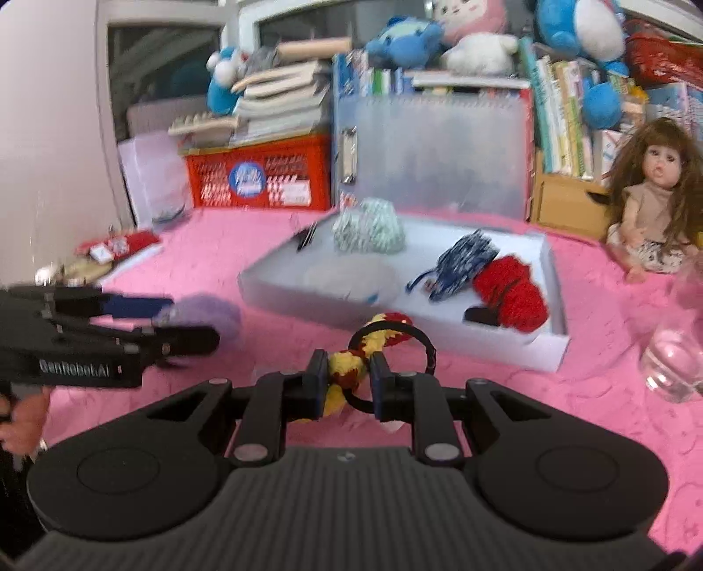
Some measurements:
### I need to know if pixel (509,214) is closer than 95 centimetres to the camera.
yep

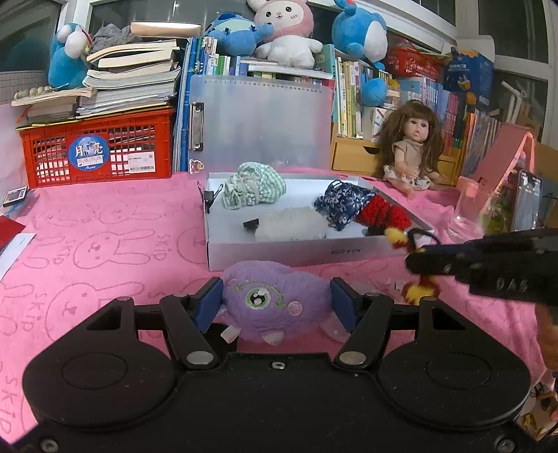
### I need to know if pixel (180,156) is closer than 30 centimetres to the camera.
nope

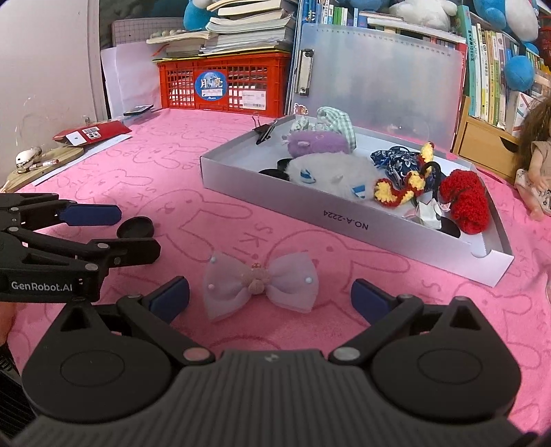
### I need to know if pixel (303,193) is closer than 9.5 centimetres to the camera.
nope

